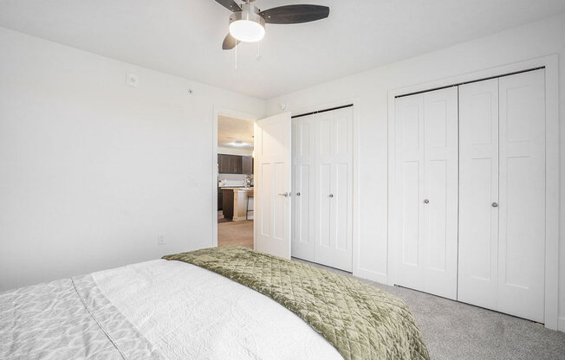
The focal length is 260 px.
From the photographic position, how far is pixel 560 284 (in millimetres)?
2018

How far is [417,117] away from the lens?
2.74 meters

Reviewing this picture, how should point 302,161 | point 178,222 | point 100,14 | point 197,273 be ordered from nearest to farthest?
point 197,273
point 100,14
point 178,222
point 302,161

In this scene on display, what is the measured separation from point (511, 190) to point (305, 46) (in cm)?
225

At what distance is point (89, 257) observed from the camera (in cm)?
258

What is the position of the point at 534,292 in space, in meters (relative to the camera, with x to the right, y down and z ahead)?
(2.07, 0.93, 2.13)

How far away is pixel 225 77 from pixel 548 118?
3.18 meters

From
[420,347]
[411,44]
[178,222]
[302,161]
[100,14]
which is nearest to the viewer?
[420,347]

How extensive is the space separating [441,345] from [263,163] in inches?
116

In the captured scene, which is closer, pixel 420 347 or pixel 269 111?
pixel 420 347

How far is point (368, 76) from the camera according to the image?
306 cm

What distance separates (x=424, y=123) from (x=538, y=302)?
5.92 feet

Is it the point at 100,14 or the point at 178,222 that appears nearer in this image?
the point at 100,14

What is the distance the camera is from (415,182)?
2752 millimetres

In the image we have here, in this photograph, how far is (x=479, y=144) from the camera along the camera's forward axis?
2377mm

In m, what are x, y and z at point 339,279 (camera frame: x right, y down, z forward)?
(0.31, 0.54, 1.41)

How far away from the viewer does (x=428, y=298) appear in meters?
2.57

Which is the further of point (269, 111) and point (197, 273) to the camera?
point (269, 111)

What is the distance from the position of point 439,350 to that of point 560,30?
261cm

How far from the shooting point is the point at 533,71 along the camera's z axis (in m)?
2.15

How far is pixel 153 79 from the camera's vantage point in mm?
3029

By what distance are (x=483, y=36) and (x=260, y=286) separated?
285 cm

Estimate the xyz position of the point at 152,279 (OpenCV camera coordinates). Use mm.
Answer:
(-708, 542, 1413)
